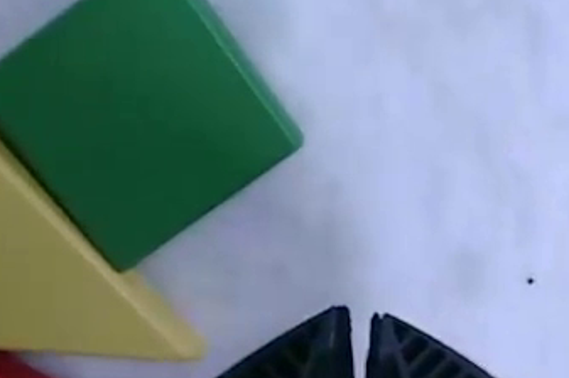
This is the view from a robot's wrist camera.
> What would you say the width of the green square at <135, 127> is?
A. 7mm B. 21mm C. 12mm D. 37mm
D
